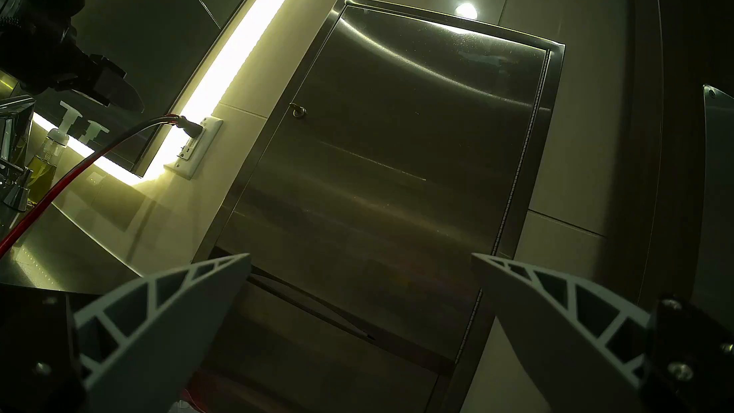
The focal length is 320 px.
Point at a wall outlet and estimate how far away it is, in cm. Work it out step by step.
Pixel: (185, 165)
Edges: (176, 173), (211, 116)
Apparent span = √((211 - 176)² + (173 - 116)²) = 67 px
True span ≈ 12.0 cm
Distance = focal length × true span / apparent span = 320 × 12.0 / 67 = 57.3 cm
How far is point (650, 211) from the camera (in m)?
0.400
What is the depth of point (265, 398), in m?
0.440
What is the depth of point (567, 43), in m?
0.527
